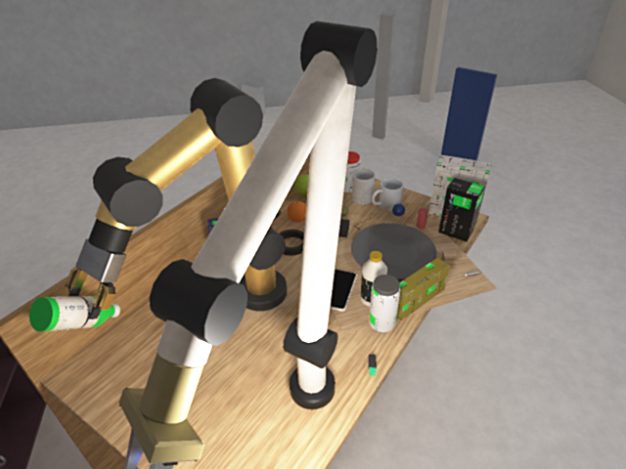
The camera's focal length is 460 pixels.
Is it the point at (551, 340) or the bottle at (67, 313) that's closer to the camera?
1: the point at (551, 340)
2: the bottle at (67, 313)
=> 2
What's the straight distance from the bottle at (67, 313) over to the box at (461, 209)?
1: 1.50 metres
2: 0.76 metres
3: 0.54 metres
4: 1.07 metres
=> 4
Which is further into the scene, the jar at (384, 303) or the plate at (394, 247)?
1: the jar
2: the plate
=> 2
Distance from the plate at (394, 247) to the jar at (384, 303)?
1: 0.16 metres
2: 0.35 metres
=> 2
